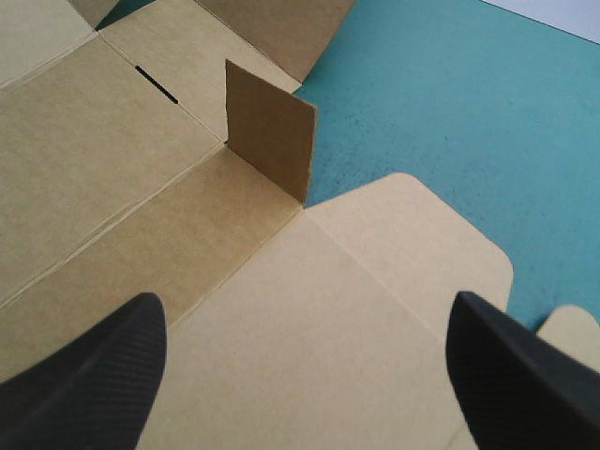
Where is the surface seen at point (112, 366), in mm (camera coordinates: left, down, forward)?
(37, 32, 92)

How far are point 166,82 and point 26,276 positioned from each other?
207 millimetres

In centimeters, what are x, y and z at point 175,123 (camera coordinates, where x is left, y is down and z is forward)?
(11.0, -7.1, 41.4)

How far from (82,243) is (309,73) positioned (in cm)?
26.0

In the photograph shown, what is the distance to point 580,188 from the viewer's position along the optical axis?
42.0 cm

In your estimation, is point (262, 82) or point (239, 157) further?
point (239, 157)

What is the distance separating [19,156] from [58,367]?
359 mm

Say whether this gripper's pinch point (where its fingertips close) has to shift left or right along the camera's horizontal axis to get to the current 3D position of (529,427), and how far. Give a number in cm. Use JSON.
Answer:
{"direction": "right", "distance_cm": 4.0}

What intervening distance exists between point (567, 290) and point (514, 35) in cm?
29.3

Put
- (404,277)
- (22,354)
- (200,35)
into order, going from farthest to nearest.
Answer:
(200,35) > (404,277) > (22,354)

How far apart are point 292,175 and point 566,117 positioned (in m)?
0.291

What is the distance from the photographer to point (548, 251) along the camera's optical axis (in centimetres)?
38.5

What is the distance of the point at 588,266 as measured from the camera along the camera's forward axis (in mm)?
382

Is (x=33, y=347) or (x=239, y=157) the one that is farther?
(x=239, y=157)

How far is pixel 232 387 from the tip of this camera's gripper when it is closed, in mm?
216

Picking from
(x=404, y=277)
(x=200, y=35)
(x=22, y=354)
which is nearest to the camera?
(x=22, y=354)

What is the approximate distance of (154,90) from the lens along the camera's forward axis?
430mm

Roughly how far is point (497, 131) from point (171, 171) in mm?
304

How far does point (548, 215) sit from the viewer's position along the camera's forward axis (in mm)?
403

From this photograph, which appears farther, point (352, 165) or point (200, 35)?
point (200, 35)

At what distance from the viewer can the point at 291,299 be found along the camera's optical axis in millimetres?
345

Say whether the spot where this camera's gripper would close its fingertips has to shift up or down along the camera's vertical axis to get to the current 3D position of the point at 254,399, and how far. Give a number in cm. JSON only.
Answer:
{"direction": "down", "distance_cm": 9.9}

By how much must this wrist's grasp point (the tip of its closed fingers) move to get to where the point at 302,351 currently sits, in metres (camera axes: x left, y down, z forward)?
(-0.001, 0.072, 0.205)

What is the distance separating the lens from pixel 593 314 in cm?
36.3

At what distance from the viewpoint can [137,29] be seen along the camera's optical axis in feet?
1.527

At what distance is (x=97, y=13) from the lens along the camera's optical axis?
0.457 metres

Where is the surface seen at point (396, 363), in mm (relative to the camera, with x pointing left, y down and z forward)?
(-69, 113, 329)
